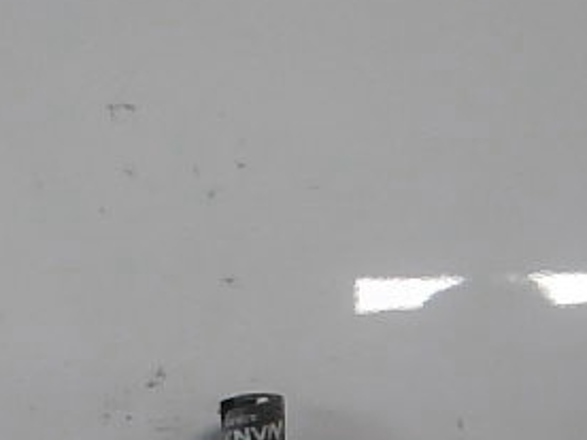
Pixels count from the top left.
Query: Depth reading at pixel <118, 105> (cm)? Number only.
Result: 35.7
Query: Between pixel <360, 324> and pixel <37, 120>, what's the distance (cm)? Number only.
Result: 13.0
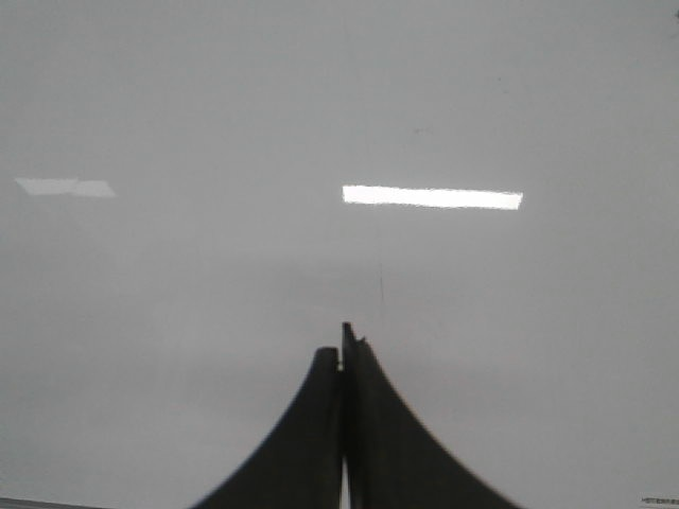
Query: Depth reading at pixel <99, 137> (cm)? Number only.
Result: 33.6
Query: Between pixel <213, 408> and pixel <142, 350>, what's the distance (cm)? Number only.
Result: 5.8
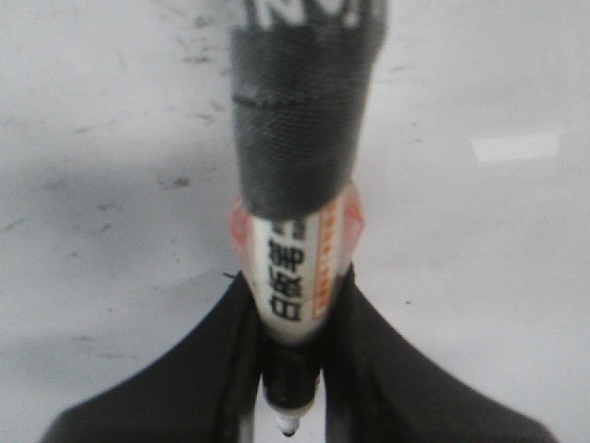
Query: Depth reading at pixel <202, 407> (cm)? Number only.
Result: 6.1
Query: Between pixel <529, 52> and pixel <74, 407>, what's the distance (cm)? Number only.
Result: 10.0
